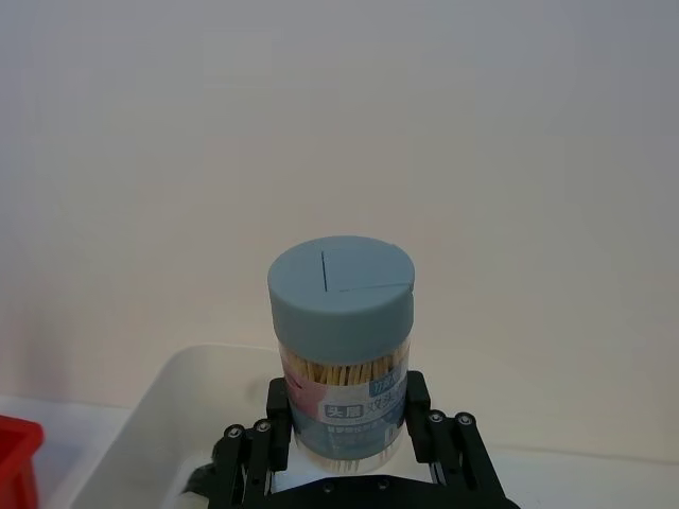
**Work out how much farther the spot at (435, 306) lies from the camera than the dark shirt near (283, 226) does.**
No dark shirt in this image.

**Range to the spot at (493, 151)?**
306 millimeters.

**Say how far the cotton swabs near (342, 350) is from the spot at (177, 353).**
234 millimeters.

